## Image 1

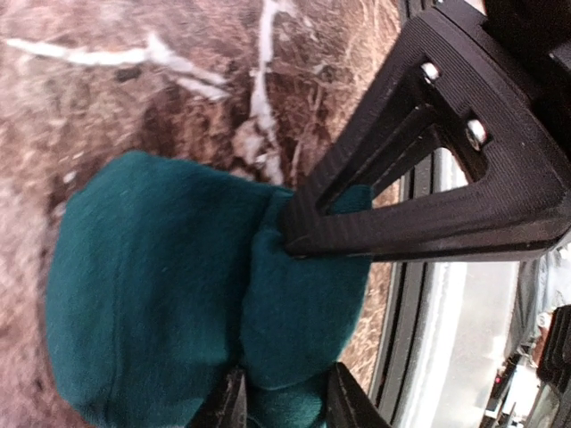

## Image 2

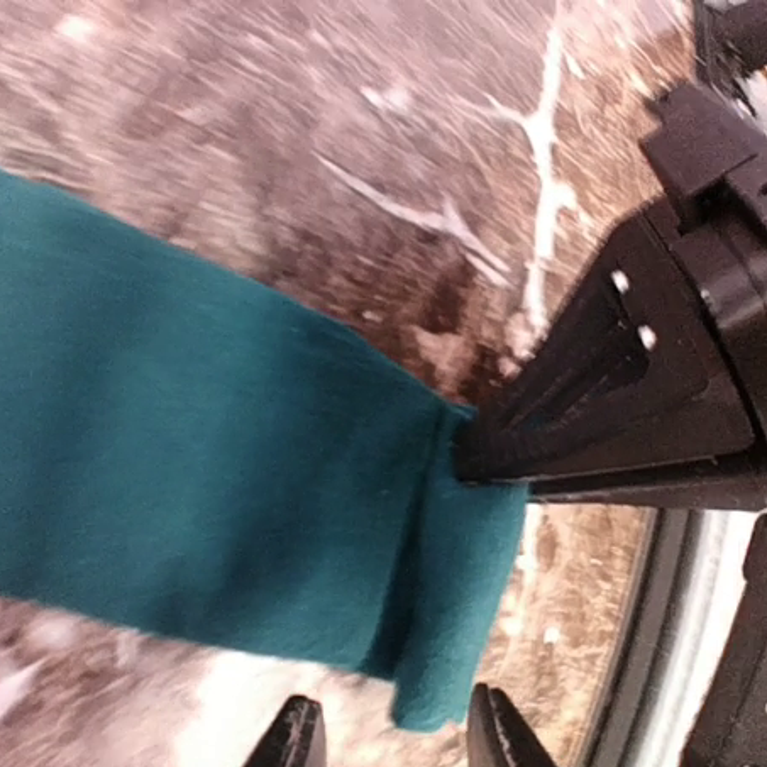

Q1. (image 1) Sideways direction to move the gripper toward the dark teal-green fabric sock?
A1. Left.

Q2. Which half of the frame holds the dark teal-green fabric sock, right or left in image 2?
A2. Left.

